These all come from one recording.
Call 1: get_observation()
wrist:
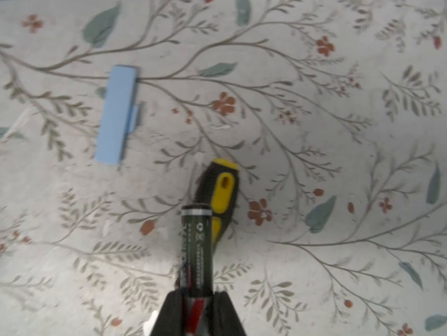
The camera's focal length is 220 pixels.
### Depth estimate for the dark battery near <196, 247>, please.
roughly 9.4 cm

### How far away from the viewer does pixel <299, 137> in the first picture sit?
roughly 17.9 cm

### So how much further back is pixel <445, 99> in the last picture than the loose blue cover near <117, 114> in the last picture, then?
roughly 8.4 cm

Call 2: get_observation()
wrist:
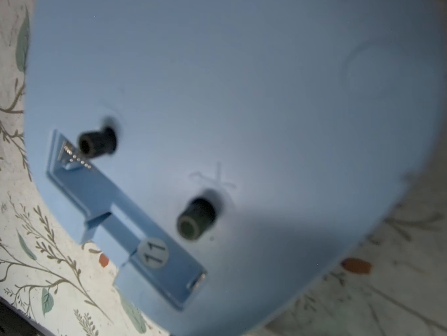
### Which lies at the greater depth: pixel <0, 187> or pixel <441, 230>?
pixel <0, 187>

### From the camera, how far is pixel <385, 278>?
roughly 7.8 cm

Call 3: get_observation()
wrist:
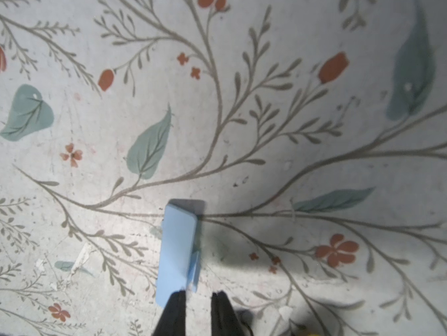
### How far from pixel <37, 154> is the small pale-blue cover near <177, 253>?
roughly 8.3 cm

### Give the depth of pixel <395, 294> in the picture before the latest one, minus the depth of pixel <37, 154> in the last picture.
-2.4 cm

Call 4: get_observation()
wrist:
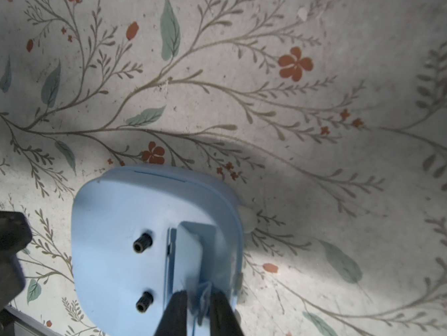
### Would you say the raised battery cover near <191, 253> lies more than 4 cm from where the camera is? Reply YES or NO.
YES

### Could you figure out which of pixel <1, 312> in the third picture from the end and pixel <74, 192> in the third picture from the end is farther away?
pixel <1, 312> in the third picture from the end

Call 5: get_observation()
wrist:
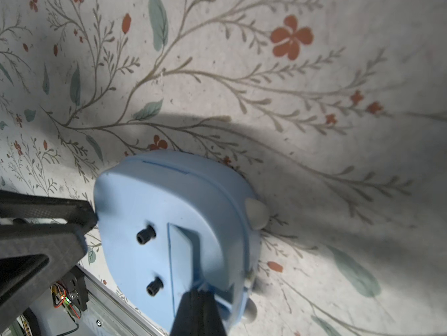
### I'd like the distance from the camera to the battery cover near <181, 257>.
roughly 9.7 cm

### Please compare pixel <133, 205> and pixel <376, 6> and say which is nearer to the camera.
pixel <376, 6>

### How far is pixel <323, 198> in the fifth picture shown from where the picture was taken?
roughly 10.2 cm

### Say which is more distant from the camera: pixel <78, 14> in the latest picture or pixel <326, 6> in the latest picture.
pixel <78, 14> in the latest picture

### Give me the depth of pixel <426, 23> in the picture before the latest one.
roughly 10.0 cm

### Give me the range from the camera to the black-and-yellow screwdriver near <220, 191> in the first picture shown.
roughly 13.3 cm

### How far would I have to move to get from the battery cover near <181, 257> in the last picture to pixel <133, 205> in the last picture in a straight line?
roughly 3.4 cm

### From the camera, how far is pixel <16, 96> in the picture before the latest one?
roughly 15.7 cm

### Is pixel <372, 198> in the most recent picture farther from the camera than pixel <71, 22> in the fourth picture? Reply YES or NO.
NO

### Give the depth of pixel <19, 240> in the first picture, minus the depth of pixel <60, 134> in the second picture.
6.1 cm

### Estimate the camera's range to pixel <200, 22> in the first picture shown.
roughly 15.7 cm

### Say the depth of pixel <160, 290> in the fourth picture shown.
roughly 10.5 cm

